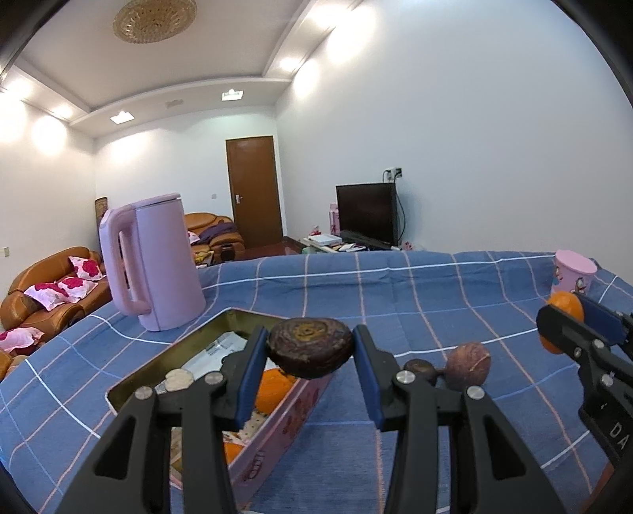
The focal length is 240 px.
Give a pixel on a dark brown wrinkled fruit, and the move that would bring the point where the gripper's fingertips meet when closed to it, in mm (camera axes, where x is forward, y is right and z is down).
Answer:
(310, 347), offset (-28, 1, -1)

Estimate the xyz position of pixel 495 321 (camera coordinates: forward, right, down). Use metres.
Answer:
(0.270, 0.270, 0.074)

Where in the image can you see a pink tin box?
[277, 431]

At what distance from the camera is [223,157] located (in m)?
3.75

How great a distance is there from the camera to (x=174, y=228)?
0.34 metres

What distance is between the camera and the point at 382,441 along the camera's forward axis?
150mm

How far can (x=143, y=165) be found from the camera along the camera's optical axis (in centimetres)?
320.7

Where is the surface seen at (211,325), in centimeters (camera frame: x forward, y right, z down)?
(27.4, -12.1, 6.8)

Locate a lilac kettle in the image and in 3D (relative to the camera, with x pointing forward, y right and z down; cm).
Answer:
(154, 265), at (31.8, -24.0, -0.7)

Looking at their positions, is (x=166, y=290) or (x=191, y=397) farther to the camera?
(x=166, y=290)

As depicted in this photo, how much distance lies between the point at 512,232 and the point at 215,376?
52.34 inches

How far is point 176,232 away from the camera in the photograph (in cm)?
34.4

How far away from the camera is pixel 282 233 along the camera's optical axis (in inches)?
178.40

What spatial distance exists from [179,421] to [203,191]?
4349 mm

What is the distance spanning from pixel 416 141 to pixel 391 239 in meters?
0.71

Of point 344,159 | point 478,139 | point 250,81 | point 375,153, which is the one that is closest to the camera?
point 478,139

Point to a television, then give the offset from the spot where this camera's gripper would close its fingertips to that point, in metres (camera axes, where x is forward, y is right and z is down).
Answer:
[366,213], offset (1.697, 0.443, -0.479)

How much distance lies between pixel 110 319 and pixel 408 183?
174.0 cm

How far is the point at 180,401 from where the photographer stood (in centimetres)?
6.5

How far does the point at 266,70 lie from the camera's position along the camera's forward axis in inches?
100.06

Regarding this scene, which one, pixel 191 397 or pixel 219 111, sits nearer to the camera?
pixel 191 397
